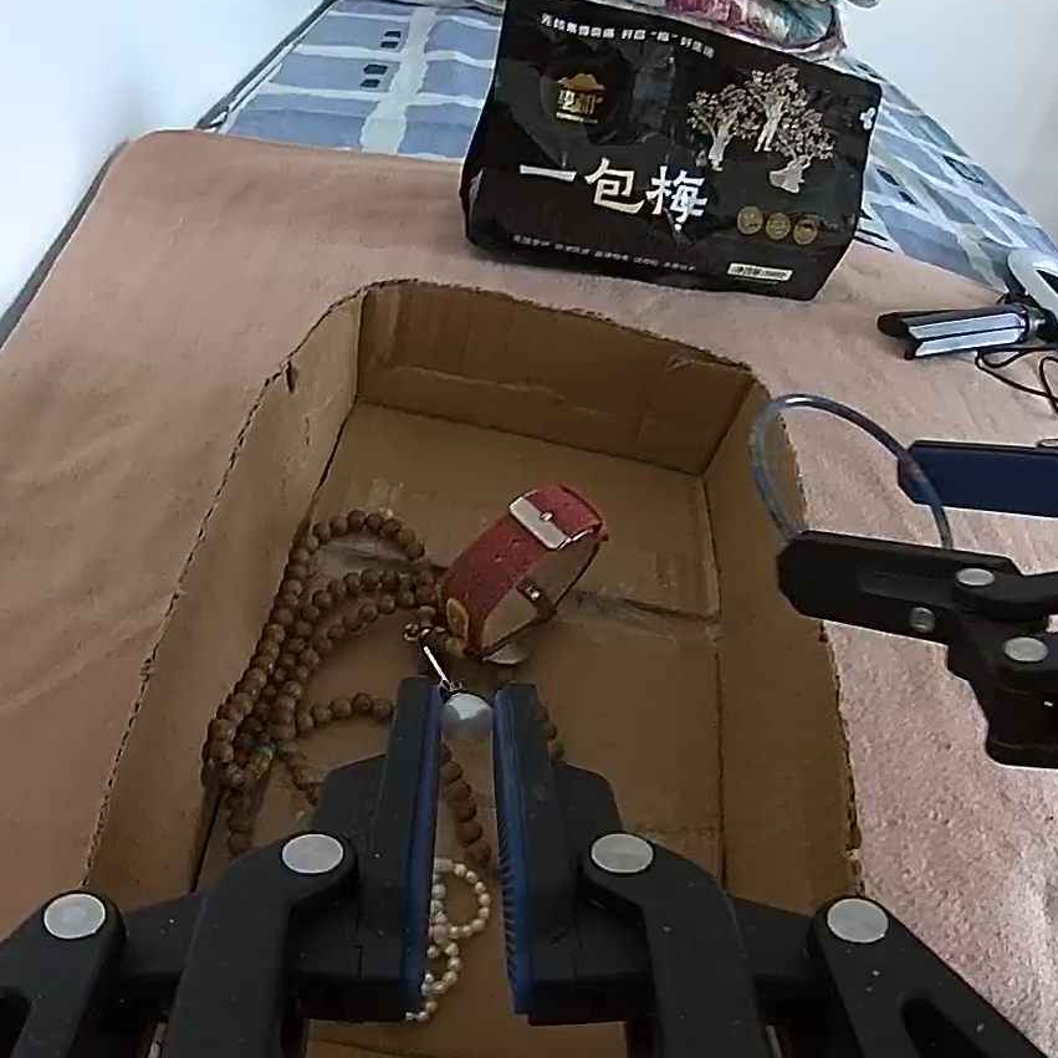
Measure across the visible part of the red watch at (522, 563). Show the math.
Actual size ≈ 5.6 cm
Opposite edges: (457, 644), (578, 494)
Size in the image = √((578 - 457)² + (644 - 494)²) = 193 px
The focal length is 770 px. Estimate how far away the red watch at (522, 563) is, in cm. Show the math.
Distance = focal length × actual size / size in the image = 770 × 5.6 / 193 = 22.3 cm
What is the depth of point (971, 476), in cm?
18.1
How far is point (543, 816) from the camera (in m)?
0.08
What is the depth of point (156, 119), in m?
0.48
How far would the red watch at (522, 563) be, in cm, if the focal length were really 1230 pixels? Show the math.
Distance = focal length × actual size / size in the image = 1230 × 5.6 / 193 = 35.7 cm
